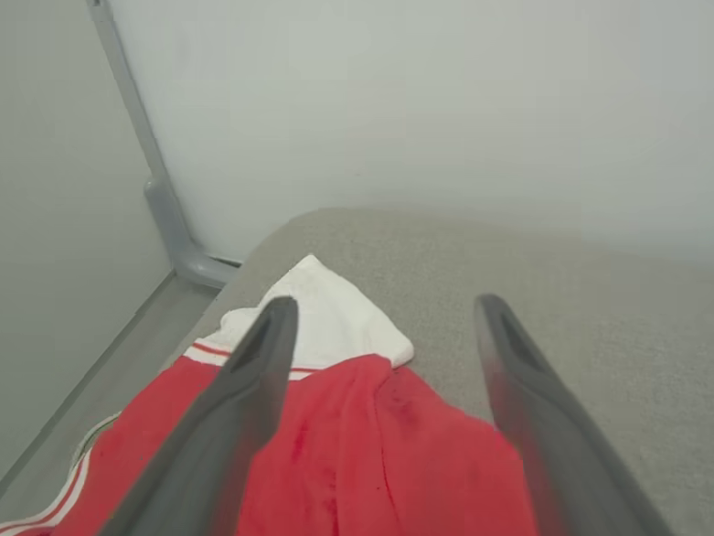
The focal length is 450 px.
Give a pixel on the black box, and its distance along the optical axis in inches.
I can't tell, because I don't see any black box.
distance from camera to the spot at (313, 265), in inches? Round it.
about 16 in
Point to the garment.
(378, 474)
